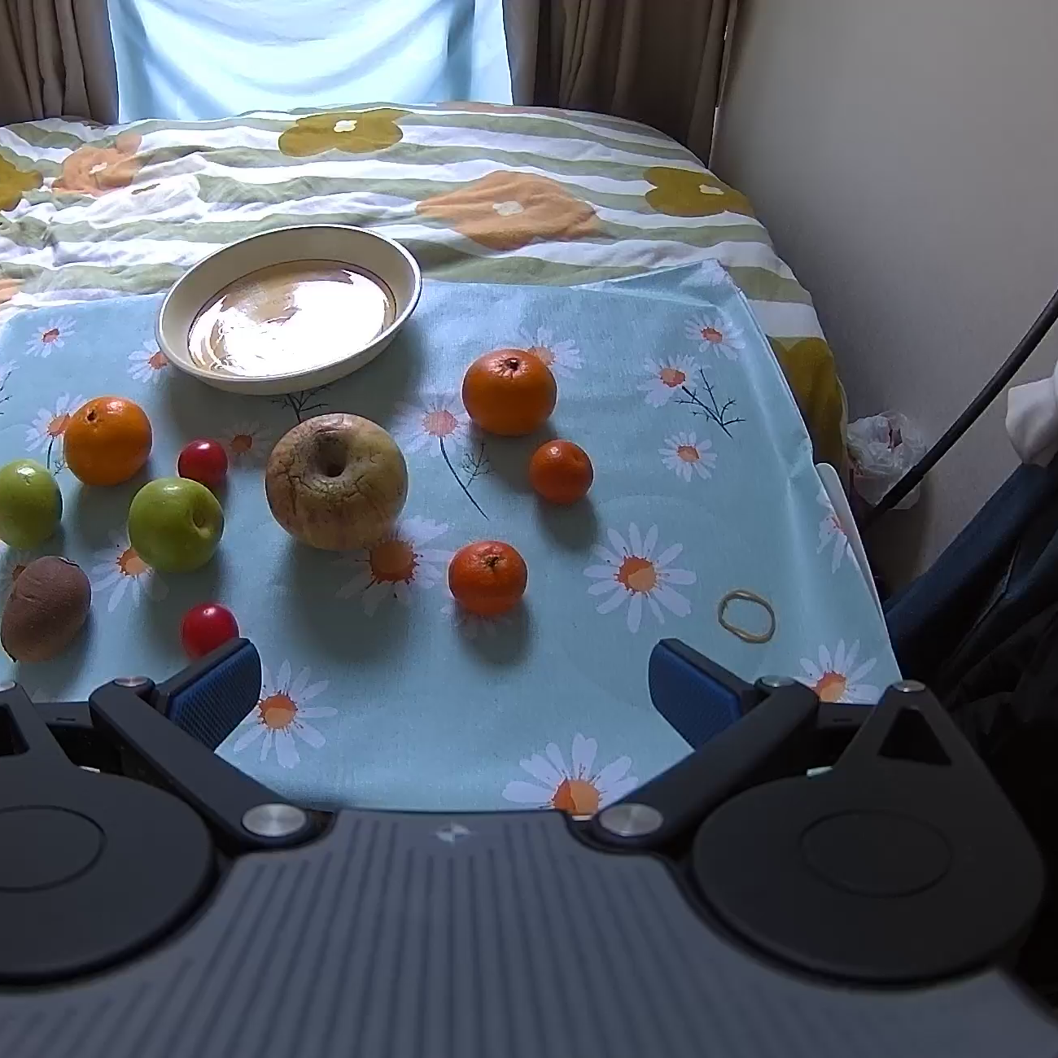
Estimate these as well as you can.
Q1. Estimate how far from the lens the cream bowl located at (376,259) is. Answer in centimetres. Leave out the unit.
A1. 47.0

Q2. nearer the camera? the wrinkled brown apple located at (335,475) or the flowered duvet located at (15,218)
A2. wrinkled brown apple

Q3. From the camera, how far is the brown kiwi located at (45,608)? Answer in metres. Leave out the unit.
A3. 0.271

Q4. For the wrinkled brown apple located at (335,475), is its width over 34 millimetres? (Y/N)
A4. Y

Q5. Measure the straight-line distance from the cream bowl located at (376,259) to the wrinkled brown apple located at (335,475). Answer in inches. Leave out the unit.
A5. 9.9

